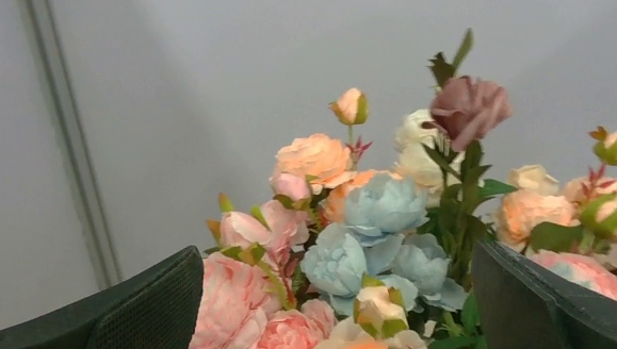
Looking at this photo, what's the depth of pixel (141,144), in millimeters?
734 mm
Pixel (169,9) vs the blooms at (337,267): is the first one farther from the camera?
yes
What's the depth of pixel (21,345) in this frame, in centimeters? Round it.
7 cm
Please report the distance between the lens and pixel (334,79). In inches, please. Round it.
28 in
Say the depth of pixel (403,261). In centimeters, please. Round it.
32 cm
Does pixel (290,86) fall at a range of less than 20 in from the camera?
no
